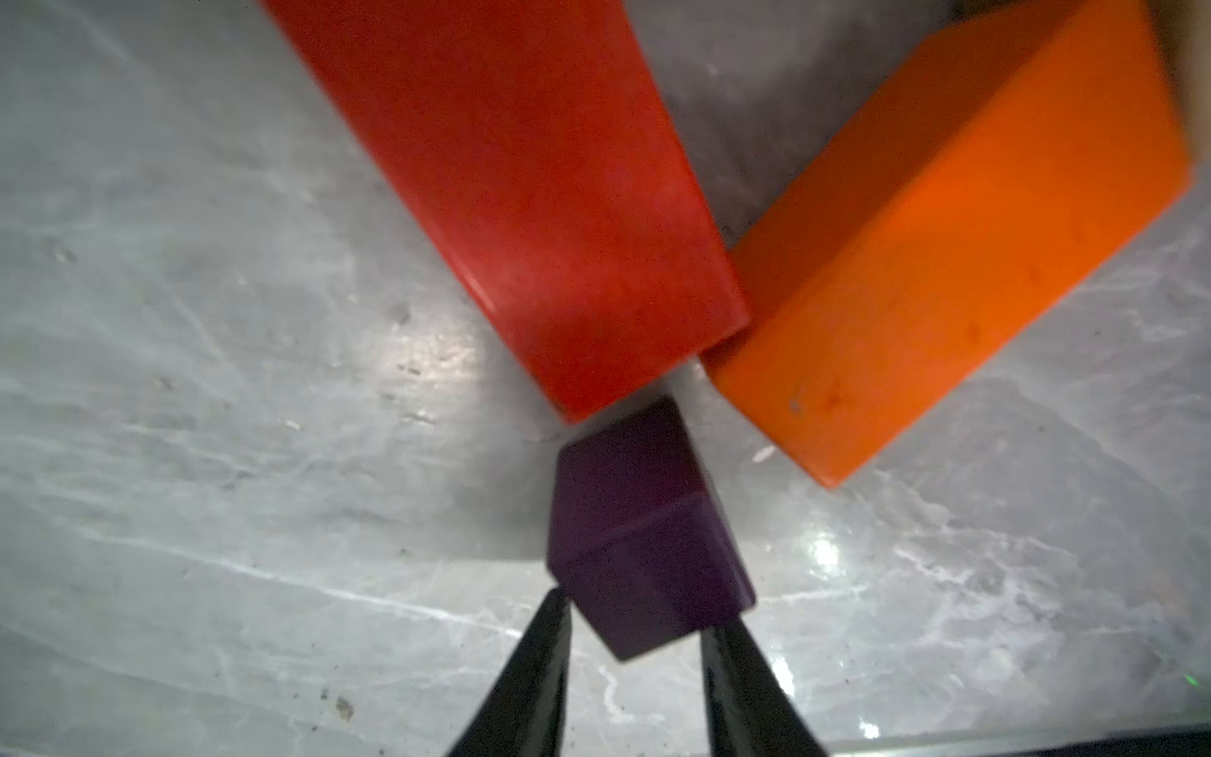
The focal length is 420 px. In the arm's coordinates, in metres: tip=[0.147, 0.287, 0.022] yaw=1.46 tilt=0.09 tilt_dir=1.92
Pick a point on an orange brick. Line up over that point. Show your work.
Orange brick: pixel (950, 250)
Going straight down, the gripper lands at: (614, 555)
Offset right in the picture ~ 0.043 m
Offset up in the picture ~ 0.076 m
Picture right, in the arm's axes = (cos(yaw), sin(yaw)) = (cos(1.46), sin(1.46)) = (0.111, 0.994)
Picture up, in the arm's axes = (-sin(yaw), cos(yaw)) = (-0.994, 0.111)
Move = offset right * picture right + offset up * picture up = 0.043 * (0.111, 0.994) + 0.076 * (-0.994, 0.111) = (-0.071, 0.051) m
New position = tip + move = (0.147, 0.287) + (-0.071, 0.051) = (0.076, 0.338) m
Distance to move = sqrt((-0.071)**2 + 0.051**2) = 0.087 m
Lined up to begin with (within 0.02 m)? 0.087 >= 0.02, so no
